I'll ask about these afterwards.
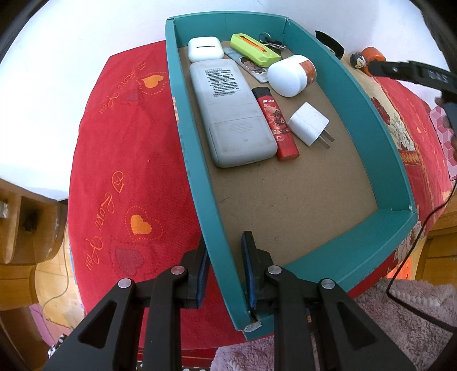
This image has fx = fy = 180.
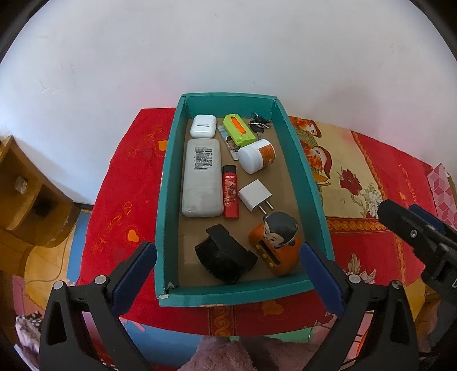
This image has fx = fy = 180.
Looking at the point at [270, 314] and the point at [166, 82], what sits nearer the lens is the point at [270, 314].
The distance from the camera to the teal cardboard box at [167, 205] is 19.2 centimetres.
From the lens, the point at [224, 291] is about 14.9 centimetres away.
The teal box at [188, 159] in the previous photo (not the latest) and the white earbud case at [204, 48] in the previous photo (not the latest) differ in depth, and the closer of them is the teal box.
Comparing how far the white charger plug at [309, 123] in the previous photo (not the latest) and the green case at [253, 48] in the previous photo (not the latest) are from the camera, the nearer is the white charger plug.
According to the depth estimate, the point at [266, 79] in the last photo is 30.8 centimetres from the camera.
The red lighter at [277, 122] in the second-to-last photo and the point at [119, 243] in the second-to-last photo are 17.9 centimetres apart.
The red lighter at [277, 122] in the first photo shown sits 13.7 centimetres from the camera.
